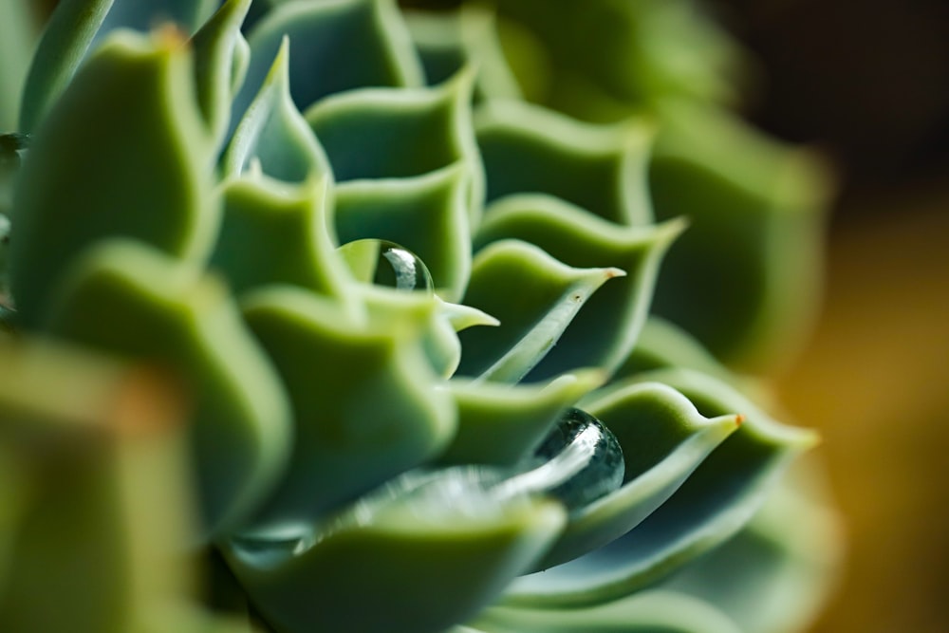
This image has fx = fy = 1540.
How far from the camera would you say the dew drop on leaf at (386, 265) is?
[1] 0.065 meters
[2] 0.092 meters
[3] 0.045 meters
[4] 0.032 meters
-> [1] 0.065 meters
